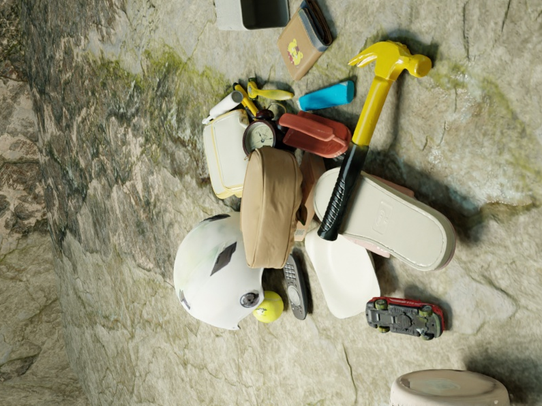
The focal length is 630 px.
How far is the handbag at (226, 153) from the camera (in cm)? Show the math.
Edge pixels: (226, 112), (226, 198)
Actual span across the view ≈ 16.9 cm
Apparent span = 198 − 112 = 86 px
Distance from the camera = focal length × actual span / apparent span = 630 × 16.9 / 86 = 123.8 cm
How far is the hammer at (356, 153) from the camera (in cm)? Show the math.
Edge pixels: (423, 55), (321, 238)
Actual span across the view ≈ 30.0 cm
Apparent span = √((423 − 321)² + (238 − 55)²) = 210 px
Distance from the camera = focal length × actual span / apparent span = 630 × 30.0 / 210 = 90.0 cm
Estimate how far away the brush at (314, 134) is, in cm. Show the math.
Edge pixels: (277, 122), (348, 145)
Actual span across the view ≈ 11.9 cm
Apparent span = √((348 − 277)² + (145 − 122)²) = 75 px
Distance from the camera = focal length × actual span / apparent span = 630 × 11.9 / 75 = 100.0 cm
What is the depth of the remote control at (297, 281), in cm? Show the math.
Edge pixels: (290, 254), (302, 320)
Actual span across the view ≈ 12.9 cm
Apparent span = √((302 − 290)² + (320 − 254)²) = 67 px
Distance from the camera = focal length × actual span / apparent span = 630 × 12.9 / 67 = 121.3 cm
